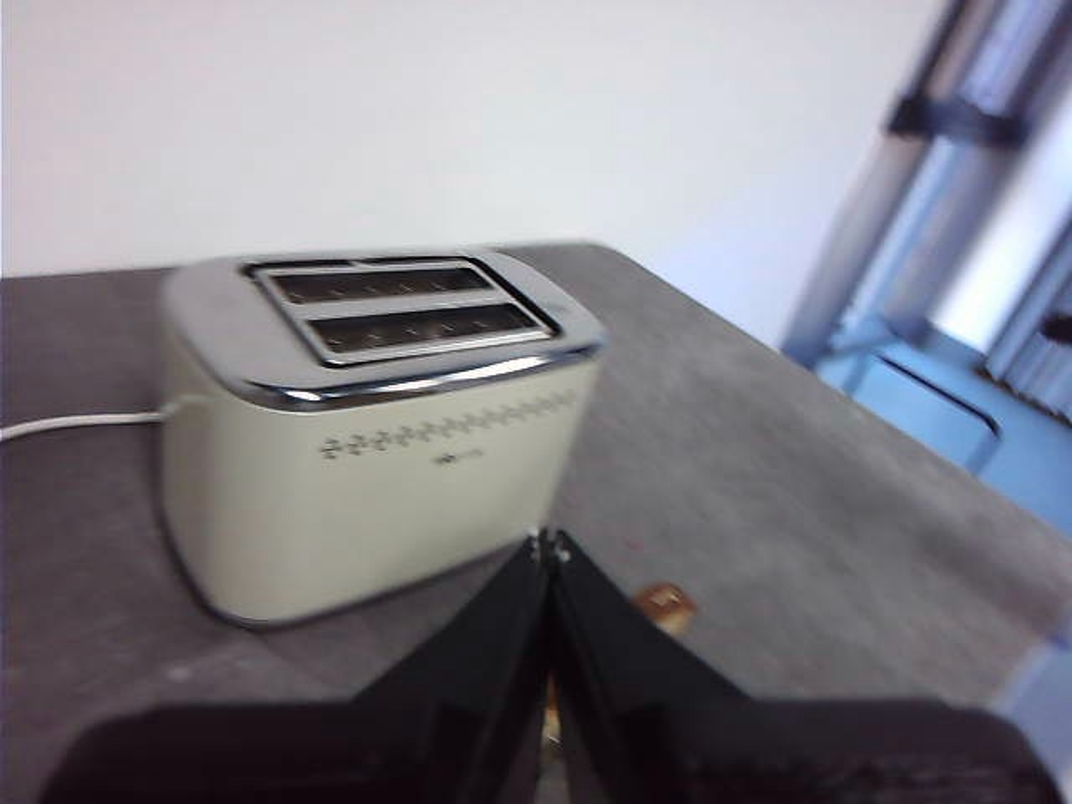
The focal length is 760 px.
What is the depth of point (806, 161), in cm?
146.8
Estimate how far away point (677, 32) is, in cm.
106.0
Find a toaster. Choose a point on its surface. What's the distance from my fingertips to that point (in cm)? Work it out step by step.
Where the fingertips would meet: at (554, 585), depth: about 12.3 cm
Toaster: at (369, 469), depth: about 40.0 cm
Forward = object depth - fingertip depth = 40.0 - 12.3 = 27.7 cm
Right of the fingertips: about -9.5 cm
Down from the fingertips: about 0.6 cm
Total distance = sqrt(forward^2 + right^2 + down^2) = sqrt(27.7^2 + (-9.5)^2 + 0.6^2) = 29.3 cm
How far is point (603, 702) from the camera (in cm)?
8.0
